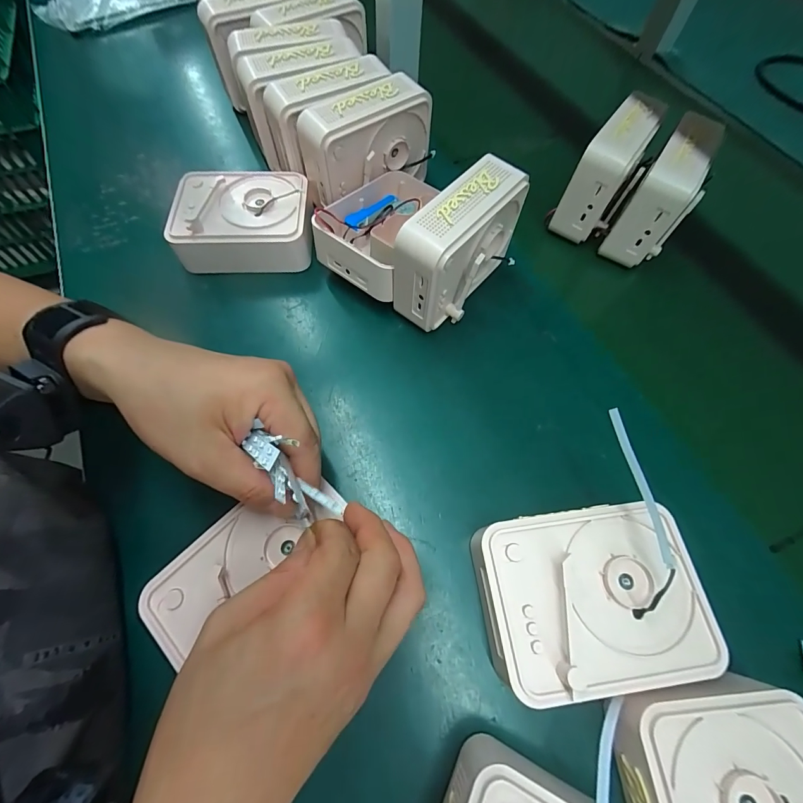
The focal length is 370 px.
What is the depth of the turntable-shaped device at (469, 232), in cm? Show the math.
Edges: (510, 164), (402, 315)
Actual size: about 16.0 cm
Size in pixels = sqrt((510 - 402)^2 + (315 - 164)^2) = 186 px
Distance from the camera = focal length * actual size / size in pixels = 370 * 16.0 / 186 = 31.8 cm
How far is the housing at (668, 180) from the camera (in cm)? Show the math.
Edges: (715, 121), (621, 265)
Actual size: about 17.0 cm
Size in pixels = sqrt((715 - 621)^2 + (265 - 121)^2) = 172 px
Distance from the camera = focal length * actual size / size in pixels = 370 * 17.0 / 172 = 36.6 cm
